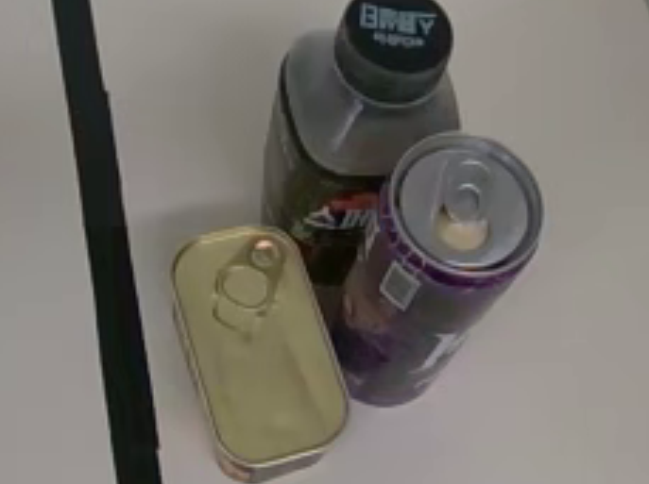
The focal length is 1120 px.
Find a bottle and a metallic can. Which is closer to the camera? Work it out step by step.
Bottle: pixel (364, 89), depth ≈ 39.3 cm
Metallic can: pixel (245, 301), depth ≈ 46.4 cm
Comparison: 39.3 < 46.4
Closer: bottle
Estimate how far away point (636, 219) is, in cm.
57.4
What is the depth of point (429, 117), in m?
0.410
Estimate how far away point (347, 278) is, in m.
0.476
